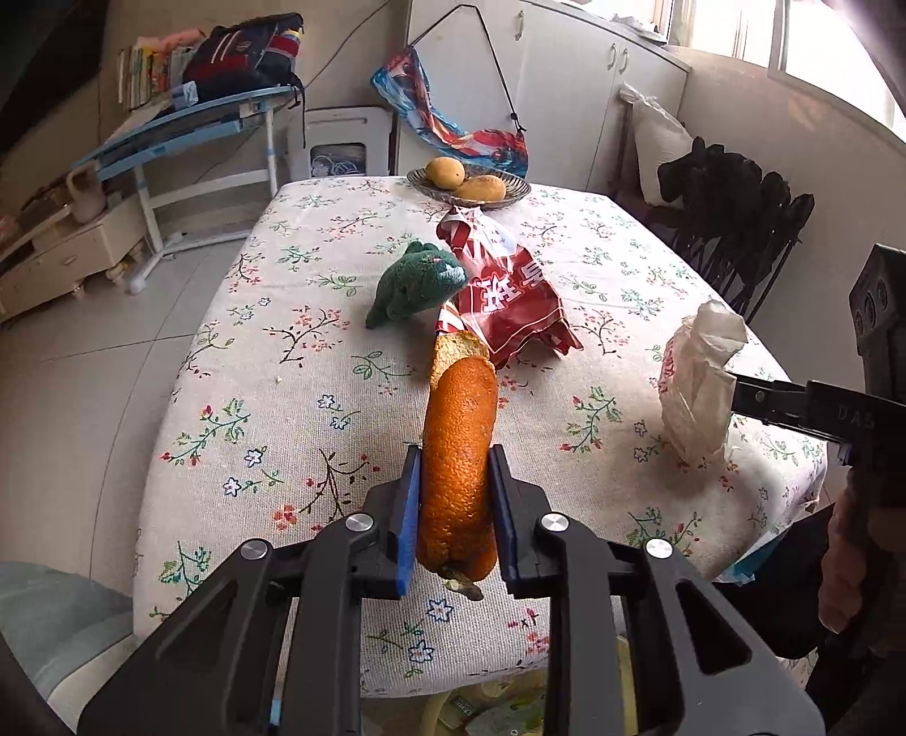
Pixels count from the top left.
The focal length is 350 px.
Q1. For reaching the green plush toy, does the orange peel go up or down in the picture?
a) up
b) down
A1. a)

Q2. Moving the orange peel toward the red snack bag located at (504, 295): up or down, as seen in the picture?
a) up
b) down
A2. a)

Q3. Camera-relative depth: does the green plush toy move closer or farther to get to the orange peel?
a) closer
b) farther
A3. a)

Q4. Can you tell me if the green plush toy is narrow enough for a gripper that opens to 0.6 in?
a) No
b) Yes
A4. a)

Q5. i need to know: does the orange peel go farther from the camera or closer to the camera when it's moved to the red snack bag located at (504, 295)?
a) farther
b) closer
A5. a)

